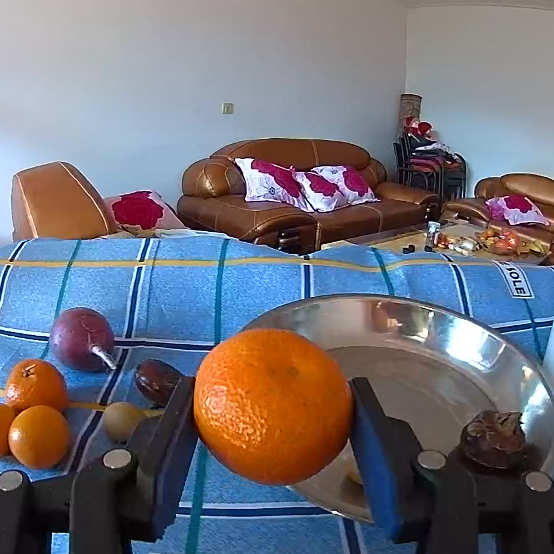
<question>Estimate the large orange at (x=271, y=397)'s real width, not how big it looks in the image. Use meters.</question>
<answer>approx. 0.043m</answer>
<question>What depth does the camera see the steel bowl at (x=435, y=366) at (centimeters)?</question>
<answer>approx. 29.0cm</answer>
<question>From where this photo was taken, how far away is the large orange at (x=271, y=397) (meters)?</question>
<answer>approx. 0.093m</answer>
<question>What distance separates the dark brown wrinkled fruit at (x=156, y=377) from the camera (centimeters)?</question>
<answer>approx. 23.2cm</answer>
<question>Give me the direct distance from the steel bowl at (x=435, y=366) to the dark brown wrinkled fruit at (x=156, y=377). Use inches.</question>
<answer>approx. 8.7in</answer>
